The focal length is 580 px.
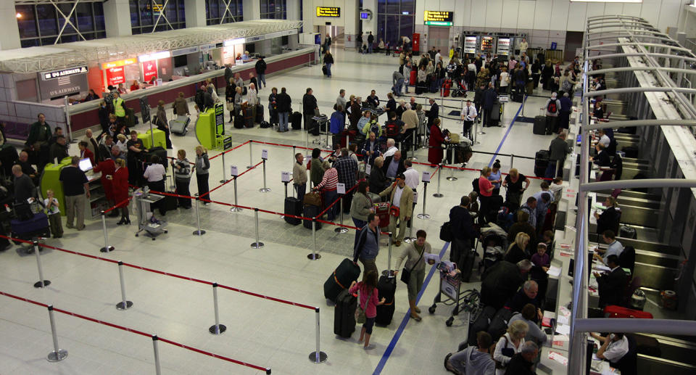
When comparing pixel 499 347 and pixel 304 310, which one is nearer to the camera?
pixel 499 347

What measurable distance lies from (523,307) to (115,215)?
9181 millimetres

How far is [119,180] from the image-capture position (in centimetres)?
1207

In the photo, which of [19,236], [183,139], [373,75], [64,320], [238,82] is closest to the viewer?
[64,320]

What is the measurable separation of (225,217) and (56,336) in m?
5.13

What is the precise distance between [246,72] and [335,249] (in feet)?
61.8

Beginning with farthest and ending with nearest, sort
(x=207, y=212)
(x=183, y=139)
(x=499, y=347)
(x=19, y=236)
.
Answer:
(x=183, y=139)
(x=207, y=212)
(x=19, y=236)
(x=499, y=347)

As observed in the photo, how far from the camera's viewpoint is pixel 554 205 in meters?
10.6

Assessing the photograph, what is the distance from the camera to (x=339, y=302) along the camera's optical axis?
838 centimetres

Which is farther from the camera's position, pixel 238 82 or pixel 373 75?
pixel 373 75

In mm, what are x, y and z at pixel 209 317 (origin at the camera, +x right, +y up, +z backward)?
(-2153, -2023, -9023)

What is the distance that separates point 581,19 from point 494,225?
29.8 metres

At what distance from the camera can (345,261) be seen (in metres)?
9.15

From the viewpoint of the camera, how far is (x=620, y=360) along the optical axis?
660cm

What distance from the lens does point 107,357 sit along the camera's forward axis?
8070 mm

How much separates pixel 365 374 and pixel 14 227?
7.44 metres

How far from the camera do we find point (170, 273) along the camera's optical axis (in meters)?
9.45

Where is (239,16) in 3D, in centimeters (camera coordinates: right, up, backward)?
(-663, 1047, -3541)

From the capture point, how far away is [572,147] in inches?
575

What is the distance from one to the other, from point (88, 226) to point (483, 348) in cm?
902

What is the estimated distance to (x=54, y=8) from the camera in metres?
22.5

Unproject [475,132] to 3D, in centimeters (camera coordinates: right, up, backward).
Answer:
(405, 174, -1831)

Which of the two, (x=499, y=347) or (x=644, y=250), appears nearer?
(x=499, y=347)
